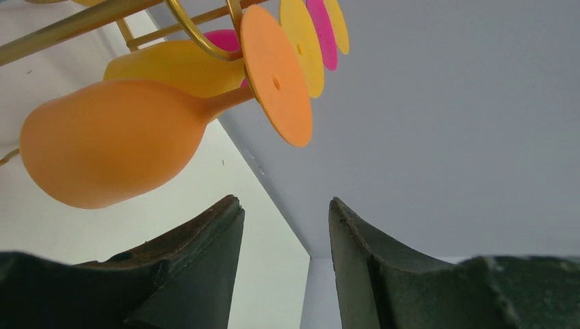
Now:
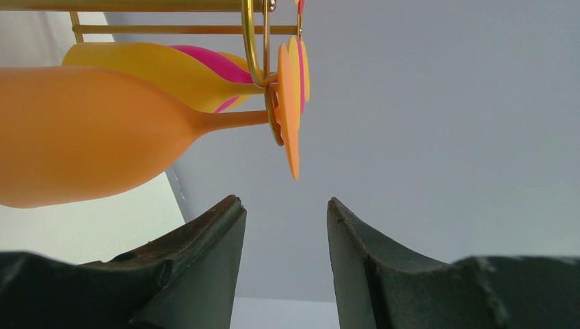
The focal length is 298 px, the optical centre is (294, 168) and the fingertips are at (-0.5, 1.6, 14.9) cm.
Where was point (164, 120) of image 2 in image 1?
[169, 114]
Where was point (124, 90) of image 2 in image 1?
[130, 96]
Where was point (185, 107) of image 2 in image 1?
[189, 98]
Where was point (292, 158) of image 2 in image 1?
[281, 128]
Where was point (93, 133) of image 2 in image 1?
[114, 140]
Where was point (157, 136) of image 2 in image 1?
[166, 131]
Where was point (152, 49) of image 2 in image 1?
[168, 47]
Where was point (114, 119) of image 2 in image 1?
[127, 124]
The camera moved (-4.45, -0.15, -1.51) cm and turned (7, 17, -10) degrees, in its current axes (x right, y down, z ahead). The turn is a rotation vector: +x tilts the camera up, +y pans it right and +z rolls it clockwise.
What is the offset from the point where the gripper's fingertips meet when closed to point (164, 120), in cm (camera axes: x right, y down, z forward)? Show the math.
Match in image 1: (169, 114)
Lens distortion: small
Without the rotation = (169, 114) rotated by (-7, -17, 10) degrees = (62, 112)
Disparity in x = 62 - 164 = -102 px
Pixels from centre = 62 - 294 = -232 px
Depth = (focal length × move right - pixels from centre × move ahead) / disparity = (298 × (-4.45) - (-232) × (-1.51)) / (-102) = (-1326.1 - 350.32) / (-102) = -1676.42 / (-102) = 16.4 cm
Right of the camera = (x - centre x) × depth / focal length = (164 - 294) × 16.4 / 298 = -7.2 cm
Down from the camera = (y - centre y) × depth / focal length = (120 - 168) × 16.4 / 298 = -2.6 cm
Offset = (right, down, depth) - fingertips = (-7.2, -2.6, 16.4) - (-0.5, 1.6, 14.9) = (-6.7, -4.2, 1.5) cm
Would closing now pinch that exact spot? no
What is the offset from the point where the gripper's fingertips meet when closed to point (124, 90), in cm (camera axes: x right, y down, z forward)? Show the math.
Match in image 1: (130, 96)
Lens distortion: small
Without the rotation = (130, 96) rotated by (-7, -17, 10) degrees = (13, 80)
Disparity in x = 13 - 124 = -111 px
Pixels from centre = 13 - 294 = -281 px
Depth = (focal length × move right - pixels from centre × move ahead) / disparity = (298 × (-4.45) - (-281) × (-1.51)) / (-111) = (-1326.1 - 424.31) / (-111) = -1750.41 / (-111) = 15.8 cm
Right of the camera = (x - centre x) × depth / focal length = (124 - 294) × 15.8 / 298 = -9.0 cm
Down from the camera = (y - centre y) × depth / focal length = (90 - 168) × 15.8 / 298 = -4.1 cm
Offset = (right, down, depth) - fingertips = (-9.0, -4.1, 15.8) - (-0.5, 1.6, 14.9) = (-8.5, -5.7, 0.9) cm
Would closing now pinch that exact spot? no
